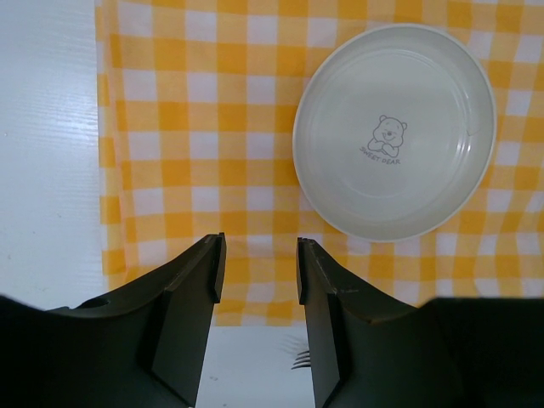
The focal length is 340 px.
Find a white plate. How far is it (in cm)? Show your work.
Location: (395, 122)
Endpoints: (366, 238), (422, 25)
Size in the image = √((422 − 366)² + (238 − 25)²) = 220 px
True size ≈ 19.8 cm
Distance = focal length × true size / size in the image = 340 × 19.8 / 220 = 30.6 cm
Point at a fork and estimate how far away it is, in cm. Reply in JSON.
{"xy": [303, 357], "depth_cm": 38.5}
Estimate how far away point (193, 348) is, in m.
0.109
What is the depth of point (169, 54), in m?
0.281
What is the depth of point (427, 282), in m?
0.358
